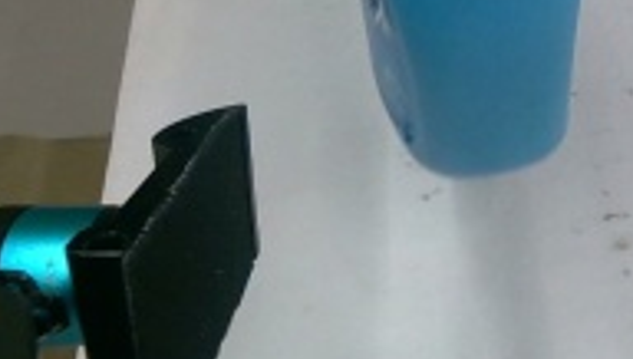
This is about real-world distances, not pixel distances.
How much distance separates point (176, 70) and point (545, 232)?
161 millimetres

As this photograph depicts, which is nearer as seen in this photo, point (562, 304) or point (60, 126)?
point (562, 304)

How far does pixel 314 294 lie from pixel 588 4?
0.156 m

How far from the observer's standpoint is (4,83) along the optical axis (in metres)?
1.140

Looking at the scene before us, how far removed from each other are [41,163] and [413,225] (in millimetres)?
275

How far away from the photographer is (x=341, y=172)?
26.1 cm

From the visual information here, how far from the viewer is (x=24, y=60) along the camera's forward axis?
115.6 centimetres

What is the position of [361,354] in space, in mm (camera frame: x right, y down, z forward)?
(15, 54, 229)

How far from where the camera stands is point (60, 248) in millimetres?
79

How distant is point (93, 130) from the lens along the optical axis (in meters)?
1.057

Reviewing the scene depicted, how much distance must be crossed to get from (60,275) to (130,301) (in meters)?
0.011

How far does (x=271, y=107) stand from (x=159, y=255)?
0.685 ft

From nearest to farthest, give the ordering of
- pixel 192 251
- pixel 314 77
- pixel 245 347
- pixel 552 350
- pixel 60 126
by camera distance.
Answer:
pixel 192 251 → pixel 552 350 → pixel 245 347 → pixel 314 77 → pixel 60 126

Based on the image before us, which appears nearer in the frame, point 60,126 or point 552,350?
point 552,350

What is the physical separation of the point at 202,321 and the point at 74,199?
1.173ft

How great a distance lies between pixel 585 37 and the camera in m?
0.266

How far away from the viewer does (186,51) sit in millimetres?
305

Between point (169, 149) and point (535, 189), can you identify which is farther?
point (535, 189)

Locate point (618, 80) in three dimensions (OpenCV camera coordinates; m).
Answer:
(0.113, -0.037, 0.254)

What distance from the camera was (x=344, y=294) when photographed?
0.787ft

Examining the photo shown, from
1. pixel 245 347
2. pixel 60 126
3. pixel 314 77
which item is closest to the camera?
pixel 245 347

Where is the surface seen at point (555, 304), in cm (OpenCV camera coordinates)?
(7.5, 3.9, 22.2)

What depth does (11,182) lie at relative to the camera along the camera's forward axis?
0.436 m
